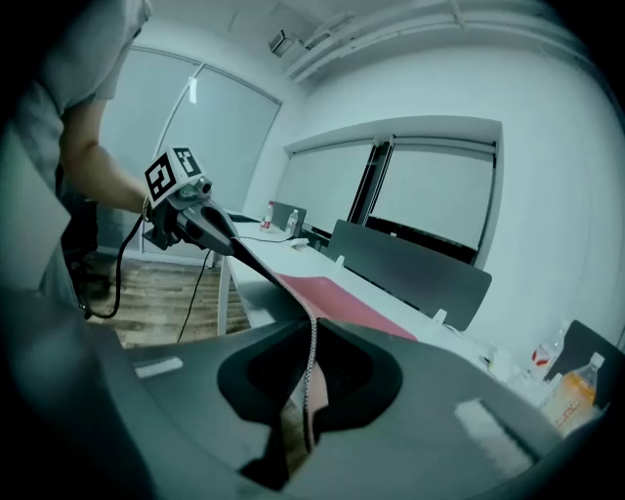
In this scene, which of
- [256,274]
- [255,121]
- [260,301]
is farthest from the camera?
[255,121]

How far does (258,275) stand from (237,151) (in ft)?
5.669

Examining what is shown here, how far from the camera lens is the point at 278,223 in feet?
4.626

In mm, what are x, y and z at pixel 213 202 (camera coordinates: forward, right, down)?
(238, -192, -82)

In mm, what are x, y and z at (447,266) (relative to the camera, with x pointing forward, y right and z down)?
(439, 493, 75)

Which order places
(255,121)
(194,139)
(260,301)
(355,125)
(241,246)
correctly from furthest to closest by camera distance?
(255,121), (194,139), (355,125), (260,301), (241,246)

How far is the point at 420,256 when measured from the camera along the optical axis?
521mm

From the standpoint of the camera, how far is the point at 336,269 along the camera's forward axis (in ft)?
2.432

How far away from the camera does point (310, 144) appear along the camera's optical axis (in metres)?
1.437

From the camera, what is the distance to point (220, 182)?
1438 millimetres

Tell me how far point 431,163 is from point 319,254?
3.018 ft

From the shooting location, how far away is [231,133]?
1300mm

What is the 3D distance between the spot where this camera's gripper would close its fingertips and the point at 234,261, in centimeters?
42.9

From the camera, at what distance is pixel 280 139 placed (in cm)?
165.3

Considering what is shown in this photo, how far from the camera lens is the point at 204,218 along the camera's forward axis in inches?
7.74

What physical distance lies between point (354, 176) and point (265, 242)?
2.715 feet

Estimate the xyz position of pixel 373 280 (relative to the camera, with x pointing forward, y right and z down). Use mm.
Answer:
(664, 274, 165)

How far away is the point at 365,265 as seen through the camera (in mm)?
706

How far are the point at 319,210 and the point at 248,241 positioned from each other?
0.749 m

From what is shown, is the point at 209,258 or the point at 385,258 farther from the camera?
the point at 209,258

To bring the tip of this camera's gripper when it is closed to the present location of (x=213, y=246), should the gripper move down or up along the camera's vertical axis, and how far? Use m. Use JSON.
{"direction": "up", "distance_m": 0.052}

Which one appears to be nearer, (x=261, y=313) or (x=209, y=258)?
(x=261, y=313)

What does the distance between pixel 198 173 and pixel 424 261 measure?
28.40 inches

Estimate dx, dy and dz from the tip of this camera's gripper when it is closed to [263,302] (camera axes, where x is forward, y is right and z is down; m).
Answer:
(0.206, -0.113, 0.075)

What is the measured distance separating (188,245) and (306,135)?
1847 millimetres

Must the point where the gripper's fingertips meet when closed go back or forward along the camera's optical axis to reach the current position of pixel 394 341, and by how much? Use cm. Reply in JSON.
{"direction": "back", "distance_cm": 4.7}

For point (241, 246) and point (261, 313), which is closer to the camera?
point (241, 246)
